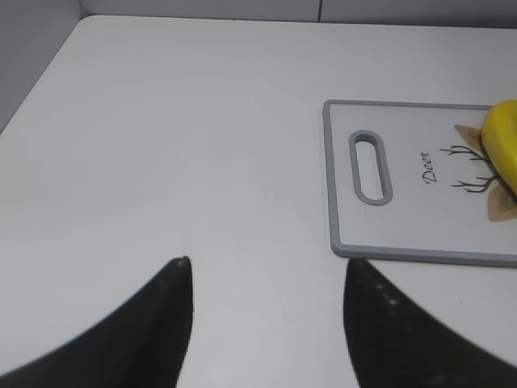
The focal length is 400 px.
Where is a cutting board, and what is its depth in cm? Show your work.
Location: (408, 200)
Edges: (327, 179), (502, 186)
Apparent size = √((502 − 327)² + (186 − 179)²) = 175 px
Physical size ≈ 18.6 cm
Distance from the camera = focal length × physical size ÷ apparent size = 400 × 18.6 ÷ 175 = 42.5 cm
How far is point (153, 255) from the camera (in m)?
0.37
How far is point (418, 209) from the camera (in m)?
0.41
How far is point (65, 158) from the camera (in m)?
0.45
